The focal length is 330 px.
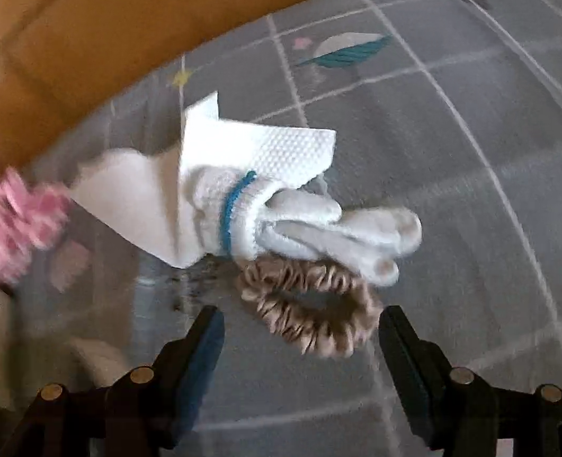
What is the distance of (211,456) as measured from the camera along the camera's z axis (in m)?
0.161

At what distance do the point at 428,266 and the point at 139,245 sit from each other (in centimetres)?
19.8

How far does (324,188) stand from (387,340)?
0.419 feet

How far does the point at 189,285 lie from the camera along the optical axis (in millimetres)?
215

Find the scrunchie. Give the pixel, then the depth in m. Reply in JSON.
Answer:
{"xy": [335, 339], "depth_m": 0.158}

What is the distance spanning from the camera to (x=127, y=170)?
241 millimetres

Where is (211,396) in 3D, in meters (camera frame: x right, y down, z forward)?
(-0.044, 0.103, 0.178)

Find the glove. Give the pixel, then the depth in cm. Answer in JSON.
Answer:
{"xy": [308, 225], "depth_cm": 16.3}

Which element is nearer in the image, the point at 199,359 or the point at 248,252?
the point at 199,359

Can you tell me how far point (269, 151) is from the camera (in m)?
0.208

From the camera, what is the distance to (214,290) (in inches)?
8.17

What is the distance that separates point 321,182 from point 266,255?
0.071m

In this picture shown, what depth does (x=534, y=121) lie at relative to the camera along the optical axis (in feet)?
0.566

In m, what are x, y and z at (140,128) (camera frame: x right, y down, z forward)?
(-0.147, -0.103, 0.306)

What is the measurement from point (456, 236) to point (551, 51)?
21.9 cm

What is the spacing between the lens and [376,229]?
0.166m

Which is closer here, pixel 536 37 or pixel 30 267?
pixel 536 37

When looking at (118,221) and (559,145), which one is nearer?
(559,145)

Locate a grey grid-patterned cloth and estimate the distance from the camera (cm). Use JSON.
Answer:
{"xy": [520, 225], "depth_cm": 15.5}

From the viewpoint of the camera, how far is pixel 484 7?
22.7 centimetres
